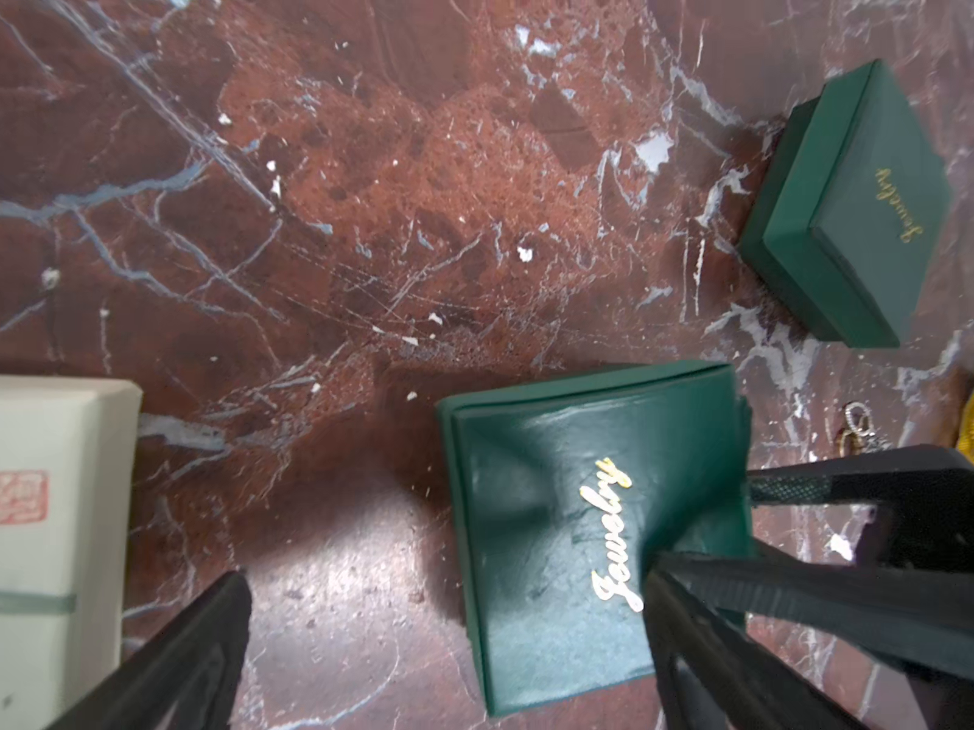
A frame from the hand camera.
am i left of the red seal stamp
[A] Yes
[B] No
[B] No
my fingertips and the green Jewelry box at [848, 216], less than 16 cm apart?
[A] Yes
[B] No
[B] No
wrist view, how much up or down to line the jaws with the red seal stamp?
[A] down by 3.7 cm
[B] up by 3.7 cm
[B] up by 3.7 cm
